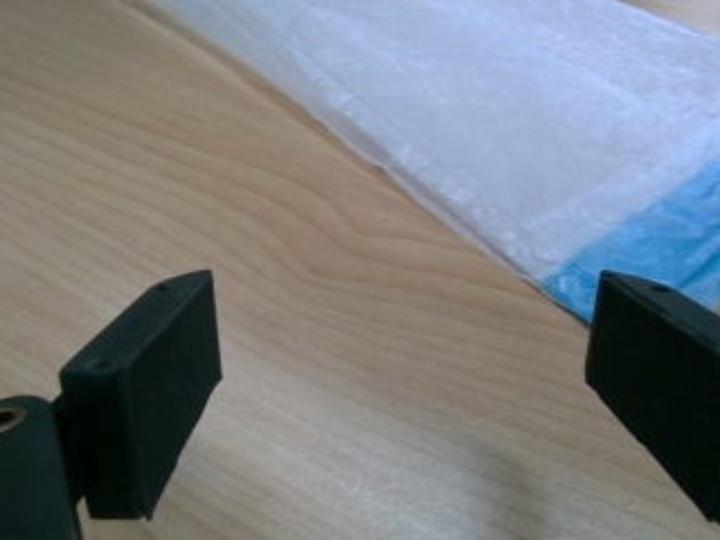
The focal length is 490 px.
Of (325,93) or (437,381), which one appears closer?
(437,381)

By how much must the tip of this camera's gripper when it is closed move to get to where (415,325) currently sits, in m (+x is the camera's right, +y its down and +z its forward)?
(0.008, 0.010, 0.037)

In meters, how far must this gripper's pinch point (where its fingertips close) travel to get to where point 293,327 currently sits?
0.047

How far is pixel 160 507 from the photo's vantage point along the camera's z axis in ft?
0.368

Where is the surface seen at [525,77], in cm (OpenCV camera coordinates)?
(8.7, -10.2, 25.8)

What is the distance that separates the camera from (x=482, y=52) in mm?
278

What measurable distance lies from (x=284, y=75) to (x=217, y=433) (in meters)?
0.193

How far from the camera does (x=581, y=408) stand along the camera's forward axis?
0.131 m

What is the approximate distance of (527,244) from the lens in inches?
6.72

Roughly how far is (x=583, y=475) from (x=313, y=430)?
2.66 inches

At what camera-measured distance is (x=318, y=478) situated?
117 millimetres

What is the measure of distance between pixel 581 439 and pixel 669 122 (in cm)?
17.6

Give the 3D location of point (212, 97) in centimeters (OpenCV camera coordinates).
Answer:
(-7.2, -8.4, 23.9)

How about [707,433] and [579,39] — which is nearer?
[707,433]

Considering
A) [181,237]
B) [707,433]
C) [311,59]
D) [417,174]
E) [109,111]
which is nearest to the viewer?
[707,433]

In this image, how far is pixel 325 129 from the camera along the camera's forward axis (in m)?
0.222

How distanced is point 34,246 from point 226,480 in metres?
0.112

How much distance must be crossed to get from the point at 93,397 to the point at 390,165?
160 millimetres

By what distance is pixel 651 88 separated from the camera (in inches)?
9.88

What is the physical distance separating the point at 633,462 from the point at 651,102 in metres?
0.193

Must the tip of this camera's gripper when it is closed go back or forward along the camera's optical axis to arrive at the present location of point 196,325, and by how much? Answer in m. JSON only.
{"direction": "back", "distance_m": 0.025}

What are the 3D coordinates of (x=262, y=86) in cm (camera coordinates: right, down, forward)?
(-5.0, -9.3, 24.7)

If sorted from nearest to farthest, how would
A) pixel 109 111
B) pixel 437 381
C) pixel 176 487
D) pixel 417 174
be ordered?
1. pixel 176 487
2. pixel 437 381
3. pixel 417 174
4. pixel 109 111

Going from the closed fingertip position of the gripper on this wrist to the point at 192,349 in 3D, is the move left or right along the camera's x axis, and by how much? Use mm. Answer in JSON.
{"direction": "left", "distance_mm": 38}

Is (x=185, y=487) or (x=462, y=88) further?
(x=462, y=88)

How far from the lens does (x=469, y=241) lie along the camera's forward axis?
17.4 cm

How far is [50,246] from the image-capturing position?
0.168 meters
